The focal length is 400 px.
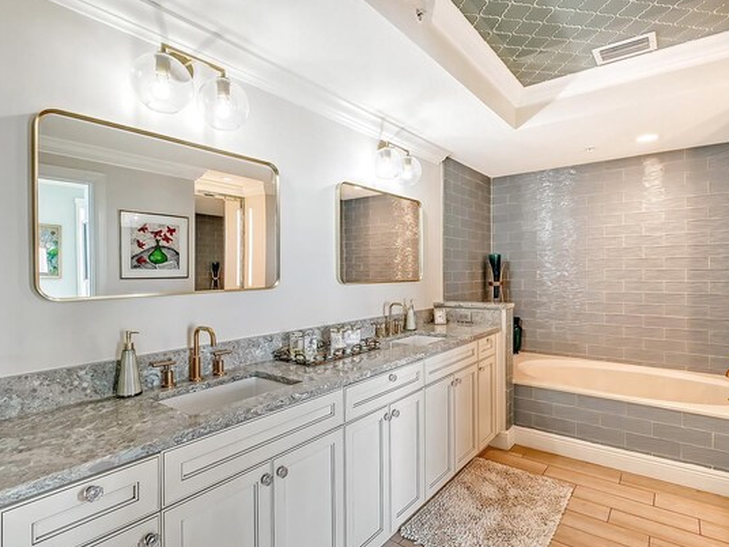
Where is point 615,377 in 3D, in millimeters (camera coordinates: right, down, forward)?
(2275, 942, 3522)

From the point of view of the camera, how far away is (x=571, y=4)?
185 centimetres

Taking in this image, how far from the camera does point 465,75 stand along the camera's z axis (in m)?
2.16

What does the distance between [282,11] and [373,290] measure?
1715 mm

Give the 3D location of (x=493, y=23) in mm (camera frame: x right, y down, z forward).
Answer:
(667, -1290, 2011)

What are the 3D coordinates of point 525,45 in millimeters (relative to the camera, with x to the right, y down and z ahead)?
(913, -1287, 2192)

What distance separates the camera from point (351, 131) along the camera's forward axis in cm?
256

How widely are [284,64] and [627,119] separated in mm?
2239

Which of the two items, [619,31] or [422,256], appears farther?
[422,256]

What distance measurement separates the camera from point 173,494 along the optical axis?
1164 mm

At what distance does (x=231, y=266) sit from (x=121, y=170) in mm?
592

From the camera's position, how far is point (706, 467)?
2547mm

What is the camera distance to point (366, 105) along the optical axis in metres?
2.39

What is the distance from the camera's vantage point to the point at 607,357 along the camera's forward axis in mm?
3635

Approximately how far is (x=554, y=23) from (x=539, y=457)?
290 cm

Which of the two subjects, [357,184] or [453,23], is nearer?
[453,23]

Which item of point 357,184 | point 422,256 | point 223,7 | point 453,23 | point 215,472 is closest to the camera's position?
point 215,472

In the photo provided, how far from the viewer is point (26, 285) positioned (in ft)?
4.33

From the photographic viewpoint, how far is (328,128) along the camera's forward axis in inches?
94.2

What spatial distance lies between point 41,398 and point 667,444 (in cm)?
352

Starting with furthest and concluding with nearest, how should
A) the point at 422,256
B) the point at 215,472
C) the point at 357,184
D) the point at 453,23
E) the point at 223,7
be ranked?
the point at 422,256 > the point at 357,184 > the point at 453,23 > the point at 223,7 > the point at 215,472

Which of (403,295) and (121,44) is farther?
(403,295)

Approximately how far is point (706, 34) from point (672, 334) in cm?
236
